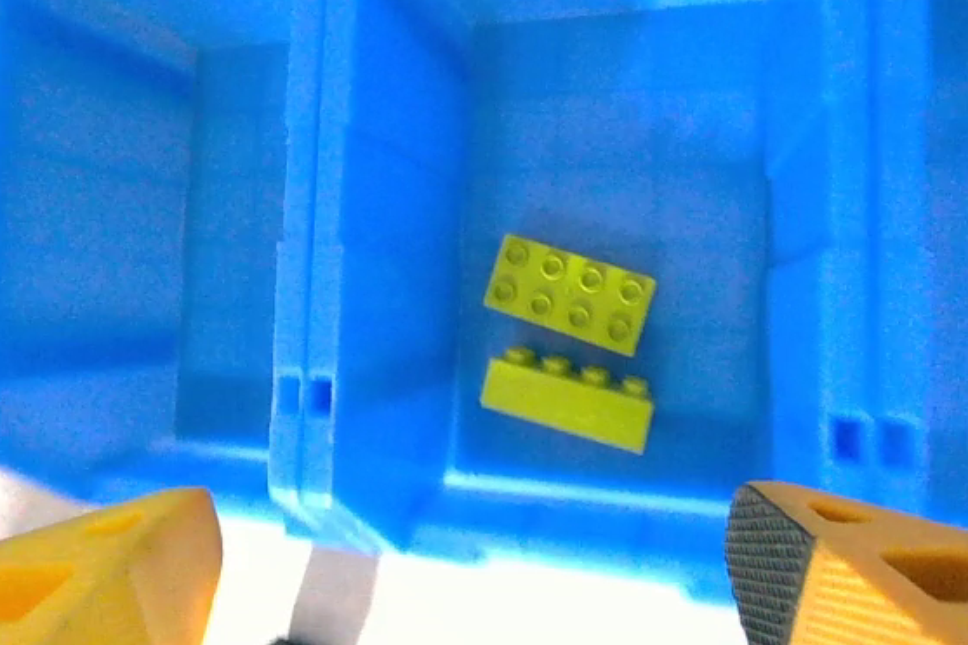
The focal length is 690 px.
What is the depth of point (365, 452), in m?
0.230
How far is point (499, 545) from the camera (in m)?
0.244
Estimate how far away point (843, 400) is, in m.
0.165
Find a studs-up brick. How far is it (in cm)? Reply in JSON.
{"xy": [570, 294], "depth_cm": 27.9}
